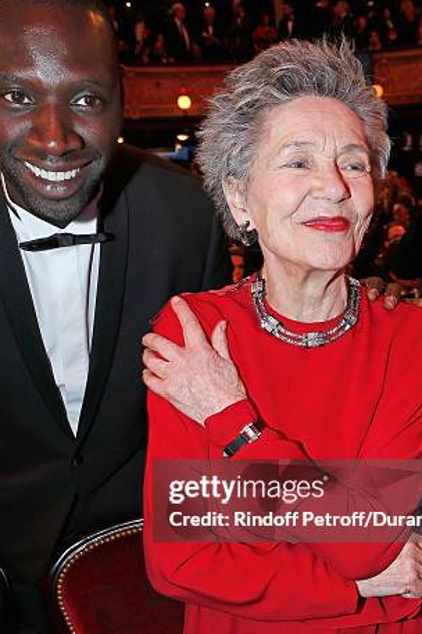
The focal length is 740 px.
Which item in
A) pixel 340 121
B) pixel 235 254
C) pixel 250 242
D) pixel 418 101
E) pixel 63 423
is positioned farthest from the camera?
pixel 418 101

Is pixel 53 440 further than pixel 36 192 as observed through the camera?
Yes

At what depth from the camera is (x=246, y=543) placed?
1075 mm

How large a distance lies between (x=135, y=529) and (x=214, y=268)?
628 mm

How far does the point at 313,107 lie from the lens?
3.71 ft

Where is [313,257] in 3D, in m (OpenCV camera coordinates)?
(0.15, -0.09, 1.11)

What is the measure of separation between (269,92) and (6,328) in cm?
78

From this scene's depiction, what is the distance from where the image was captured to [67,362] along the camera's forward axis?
1.64 meters

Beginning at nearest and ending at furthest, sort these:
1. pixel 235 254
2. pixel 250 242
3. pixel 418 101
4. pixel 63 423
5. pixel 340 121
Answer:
pixel 340 121
pixel 250 242
pixel 63 423
pixel 235 254
pixel 418 101

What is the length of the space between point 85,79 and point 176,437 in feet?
2.05

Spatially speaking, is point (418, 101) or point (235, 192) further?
point (418, 101)

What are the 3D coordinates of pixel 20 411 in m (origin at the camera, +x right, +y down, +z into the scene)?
(-0.42, 0.21, 1.63)

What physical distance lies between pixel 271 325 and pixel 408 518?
37 centimetres

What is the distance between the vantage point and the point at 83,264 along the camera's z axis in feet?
5.29

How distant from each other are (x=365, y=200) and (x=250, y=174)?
19 cm

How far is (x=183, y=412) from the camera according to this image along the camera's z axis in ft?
3.63

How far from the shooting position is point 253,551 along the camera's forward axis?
104 centimetres

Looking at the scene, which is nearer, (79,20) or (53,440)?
(79,20)

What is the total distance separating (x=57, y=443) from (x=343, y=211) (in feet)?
2.89

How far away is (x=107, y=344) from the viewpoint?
162 cm

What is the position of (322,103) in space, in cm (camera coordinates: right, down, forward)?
(17, -32, 114)

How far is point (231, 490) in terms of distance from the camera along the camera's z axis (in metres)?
1.11

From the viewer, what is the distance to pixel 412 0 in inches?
557
